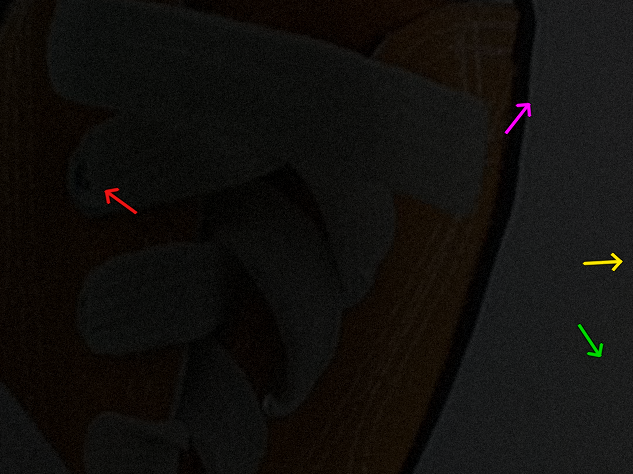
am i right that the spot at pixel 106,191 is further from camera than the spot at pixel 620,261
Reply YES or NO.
NO.
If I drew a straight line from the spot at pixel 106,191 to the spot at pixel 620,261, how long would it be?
~8.0 inches.
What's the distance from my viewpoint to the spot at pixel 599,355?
~9.8 inches.
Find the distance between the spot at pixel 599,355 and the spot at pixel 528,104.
~3.3 inches.
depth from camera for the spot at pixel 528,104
~10.2 inches.
